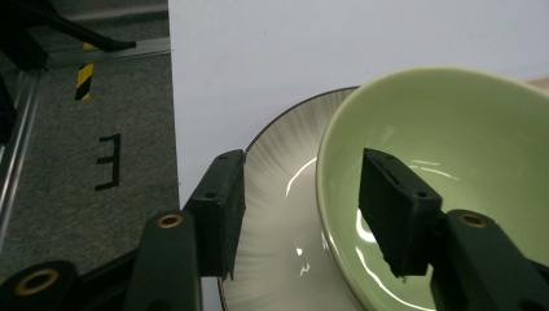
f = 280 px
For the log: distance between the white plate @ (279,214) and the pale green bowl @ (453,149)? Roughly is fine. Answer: 0.10 metres.
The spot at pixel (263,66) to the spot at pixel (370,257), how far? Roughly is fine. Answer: 0.16 metres.
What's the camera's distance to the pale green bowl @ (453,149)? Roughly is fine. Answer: 0.15 metres.
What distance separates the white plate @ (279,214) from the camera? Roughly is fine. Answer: 0.16 metres.
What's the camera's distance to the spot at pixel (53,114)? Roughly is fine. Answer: 0.98 metres.
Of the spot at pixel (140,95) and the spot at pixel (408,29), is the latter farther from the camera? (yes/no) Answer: No.
